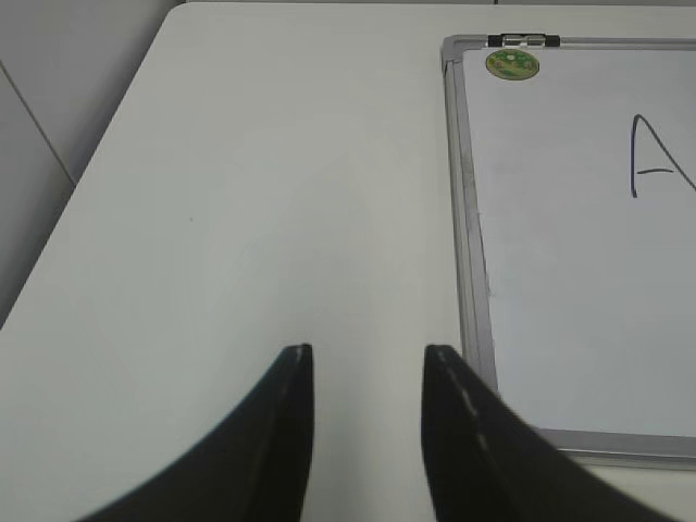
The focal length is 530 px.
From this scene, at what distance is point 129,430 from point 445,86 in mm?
430

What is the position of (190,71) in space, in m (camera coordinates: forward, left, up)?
(0.597, 0.175, 0.191)

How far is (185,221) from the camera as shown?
0.457m

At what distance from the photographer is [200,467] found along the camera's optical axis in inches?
2.88

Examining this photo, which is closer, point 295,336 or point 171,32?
point 295,336

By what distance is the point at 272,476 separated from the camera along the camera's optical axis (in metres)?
0.075

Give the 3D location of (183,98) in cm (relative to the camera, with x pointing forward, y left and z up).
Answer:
(56.6, 17.4, 15.3)

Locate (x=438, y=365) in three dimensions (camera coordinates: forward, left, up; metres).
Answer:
(0.106, -0.018, -0.024)

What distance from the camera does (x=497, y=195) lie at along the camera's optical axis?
1.503 feet

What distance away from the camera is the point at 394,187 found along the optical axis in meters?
0.473

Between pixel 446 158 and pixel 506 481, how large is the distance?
444 millimetres

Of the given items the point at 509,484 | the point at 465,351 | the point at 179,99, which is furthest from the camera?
the point at 179,99

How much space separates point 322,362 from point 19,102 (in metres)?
0.339

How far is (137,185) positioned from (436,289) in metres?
0.284

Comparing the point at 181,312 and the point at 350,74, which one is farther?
the point at 350,74

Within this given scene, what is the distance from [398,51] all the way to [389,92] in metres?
0.076

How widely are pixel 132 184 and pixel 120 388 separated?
0.200 meters

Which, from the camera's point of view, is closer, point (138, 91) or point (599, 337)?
point (599, 337)

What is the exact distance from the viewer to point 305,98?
55.8 centimetres

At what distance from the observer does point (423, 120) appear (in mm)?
529

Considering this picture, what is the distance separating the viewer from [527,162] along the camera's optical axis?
1.578 feet

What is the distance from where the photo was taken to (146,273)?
42.4cm

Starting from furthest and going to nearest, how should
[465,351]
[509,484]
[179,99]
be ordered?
1. [179,99]
2. [465,351]
3. [509,484]
